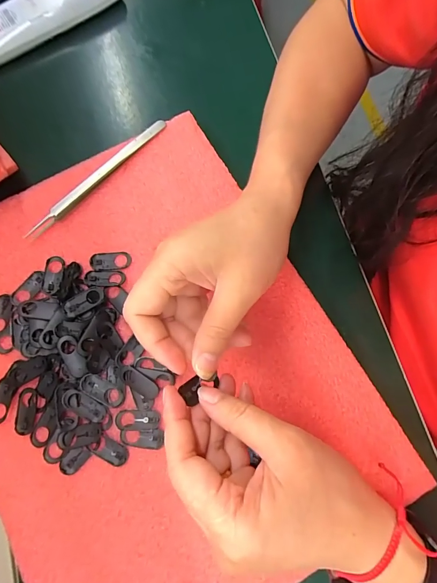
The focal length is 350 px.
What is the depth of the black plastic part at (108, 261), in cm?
28.0
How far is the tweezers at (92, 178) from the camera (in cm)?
29.6
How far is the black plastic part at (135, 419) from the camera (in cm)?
25.0
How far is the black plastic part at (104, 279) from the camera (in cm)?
27.5
